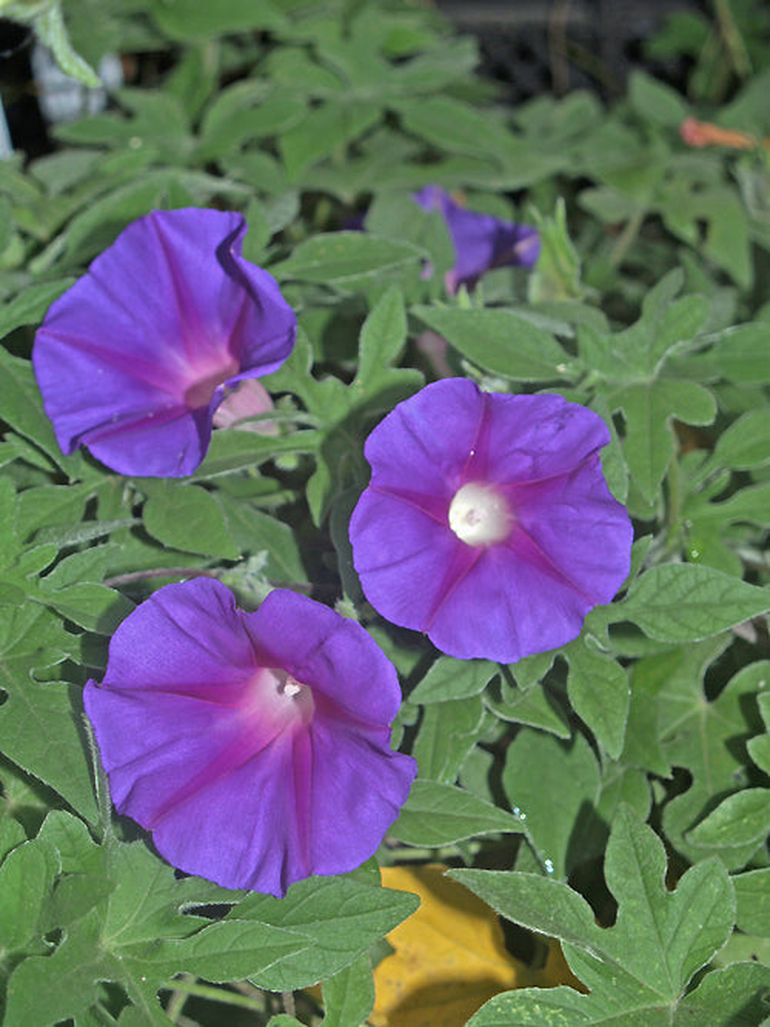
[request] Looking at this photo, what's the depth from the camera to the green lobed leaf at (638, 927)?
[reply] 42cm
